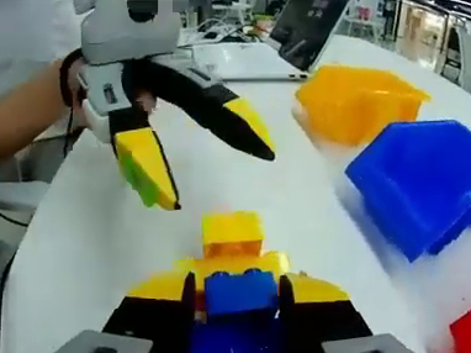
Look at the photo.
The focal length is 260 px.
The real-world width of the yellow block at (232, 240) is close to 0.032m.
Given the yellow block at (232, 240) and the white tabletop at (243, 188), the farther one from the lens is the white tabletop.
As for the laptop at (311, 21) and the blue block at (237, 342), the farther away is the laptop.
